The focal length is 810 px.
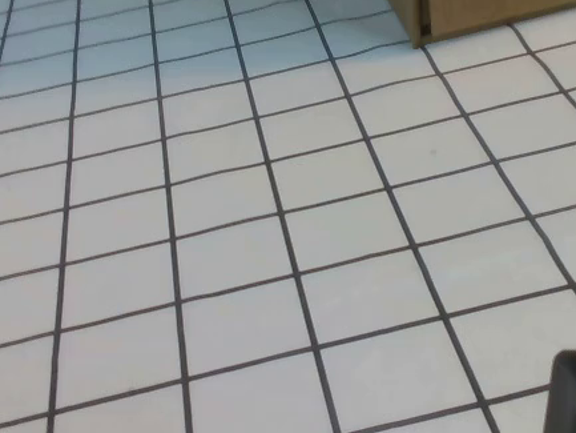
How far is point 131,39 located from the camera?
0.545m

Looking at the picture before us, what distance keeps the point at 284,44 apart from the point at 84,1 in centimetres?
19.0

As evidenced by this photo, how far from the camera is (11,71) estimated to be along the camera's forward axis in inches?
21.25

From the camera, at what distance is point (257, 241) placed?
36.1cm

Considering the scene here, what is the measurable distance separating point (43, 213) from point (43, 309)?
0.235 feet

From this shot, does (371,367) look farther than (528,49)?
No

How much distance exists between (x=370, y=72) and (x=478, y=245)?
6.13 inches

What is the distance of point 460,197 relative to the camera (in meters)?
0.358

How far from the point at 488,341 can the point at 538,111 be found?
0.491 feet

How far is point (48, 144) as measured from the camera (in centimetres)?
46.0

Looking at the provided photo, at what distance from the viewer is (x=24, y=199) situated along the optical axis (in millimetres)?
422

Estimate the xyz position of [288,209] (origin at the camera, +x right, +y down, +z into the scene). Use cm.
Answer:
(0.0, -0.3, 37.5)

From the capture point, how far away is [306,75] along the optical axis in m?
0.465

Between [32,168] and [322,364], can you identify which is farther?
[32,168]

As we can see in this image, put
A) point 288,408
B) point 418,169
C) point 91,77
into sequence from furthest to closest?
point 91,77, point 418,169, point 288,408

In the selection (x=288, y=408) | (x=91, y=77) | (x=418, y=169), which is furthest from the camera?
(x=91, y=77)

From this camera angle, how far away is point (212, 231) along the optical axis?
0.373m

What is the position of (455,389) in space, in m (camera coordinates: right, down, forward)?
(0.059, 0.061, 0.281)

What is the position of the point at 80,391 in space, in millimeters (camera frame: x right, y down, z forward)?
(-80, 67, 314)

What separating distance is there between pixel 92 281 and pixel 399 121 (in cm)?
17.1

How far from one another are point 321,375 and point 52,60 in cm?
33.6

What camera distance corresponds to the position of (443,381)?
284 mm
